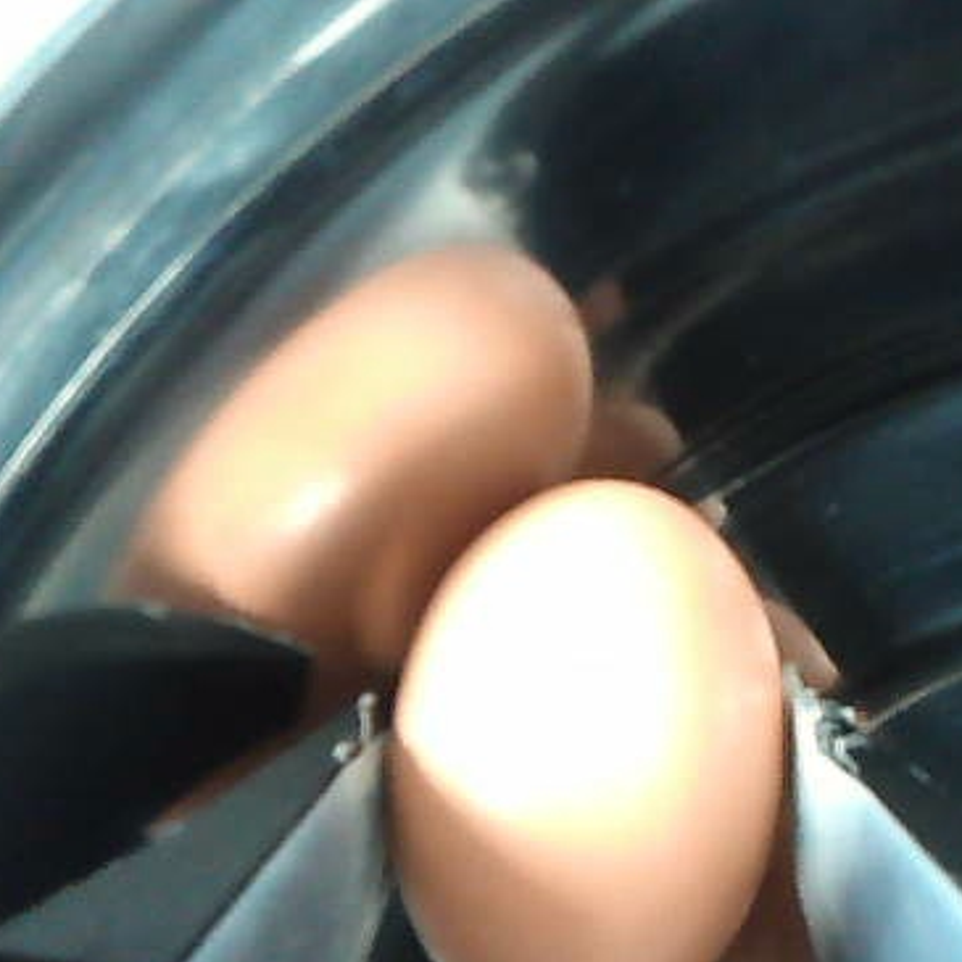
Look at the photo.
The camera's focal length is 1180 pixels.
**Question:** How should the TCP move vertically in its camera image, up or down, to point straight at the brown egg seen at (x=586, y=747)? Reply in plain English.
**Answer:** Up from the camera's view.

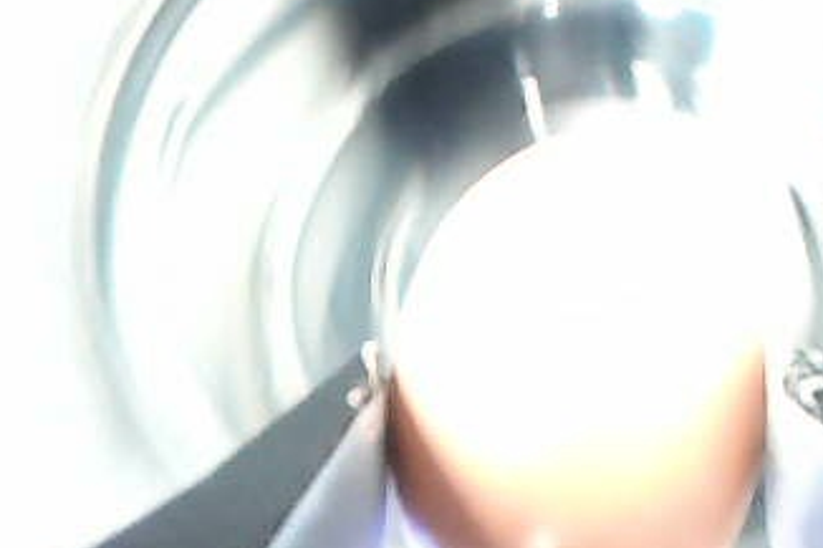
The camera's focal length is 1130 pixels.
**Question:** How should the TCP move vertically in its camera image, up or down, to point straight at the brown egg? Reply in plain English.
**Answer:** Up from the camera's view.

